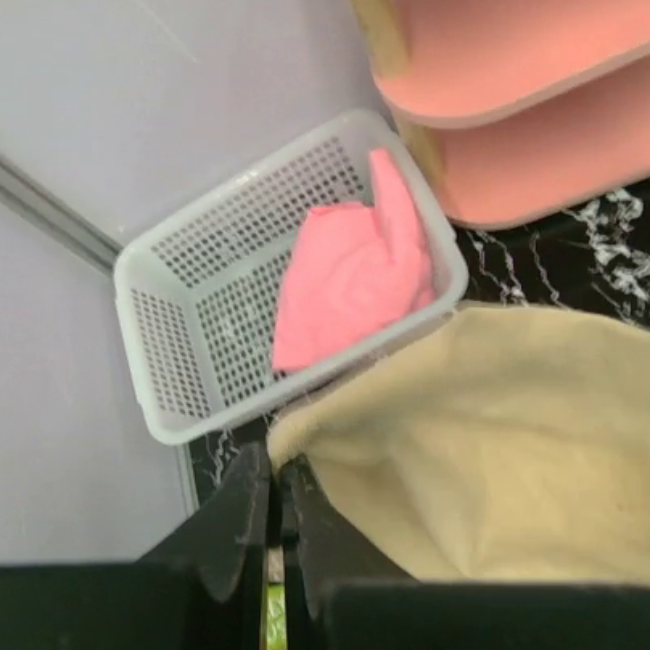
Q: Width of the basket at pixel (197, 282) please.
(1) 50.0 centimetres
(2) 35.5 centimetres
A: (2) 35.5 centimetres
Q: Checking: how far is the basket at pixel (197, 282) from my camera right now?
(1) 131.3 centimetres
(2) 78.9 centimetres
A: (2) 78.9 centimetres
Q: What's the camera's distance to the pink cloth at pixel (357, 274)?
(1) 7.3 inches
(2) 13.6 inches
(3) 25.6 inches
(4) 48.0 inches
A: (3) 25.6 inches
